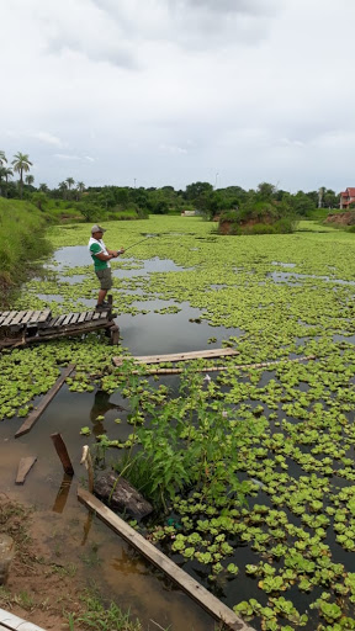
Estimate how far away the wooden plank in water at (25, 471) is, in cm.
426.6
